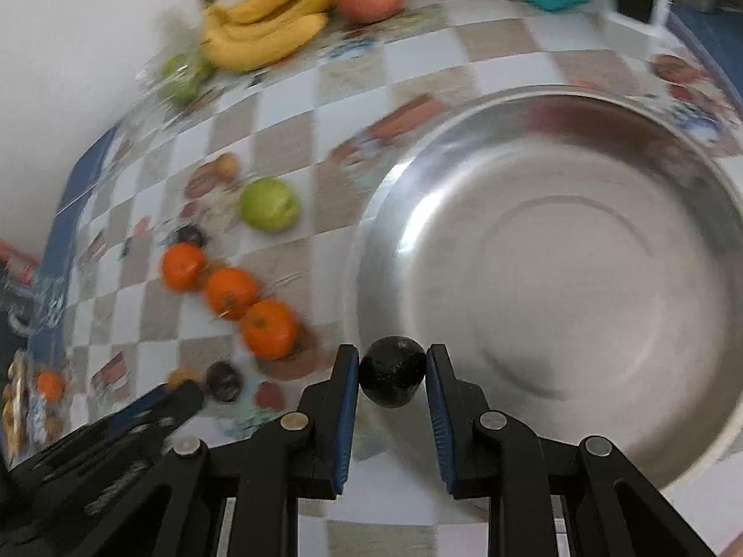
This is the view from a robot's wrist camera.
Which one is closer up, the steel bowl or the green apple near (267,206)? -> the steel bowl
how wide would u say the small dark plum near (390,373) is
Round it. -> around 2 centimeters
